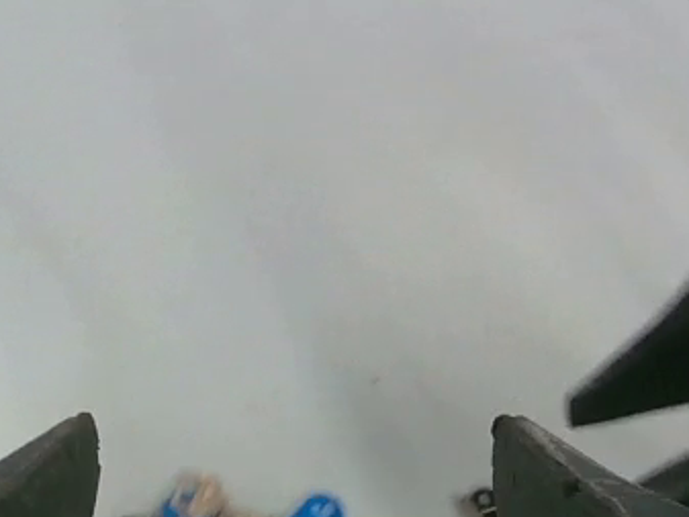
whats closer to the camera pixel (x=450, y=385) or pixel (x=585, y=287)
Pixel (x=450, y=385).
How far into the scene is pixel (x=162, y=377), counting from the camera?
40.1 centimetres.
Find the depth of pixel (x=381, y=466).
40.7 centimetres.
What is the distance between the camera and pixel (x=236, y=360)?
42.0 centimetres.
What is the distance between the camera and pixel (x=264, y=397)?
41.2 centimetres.
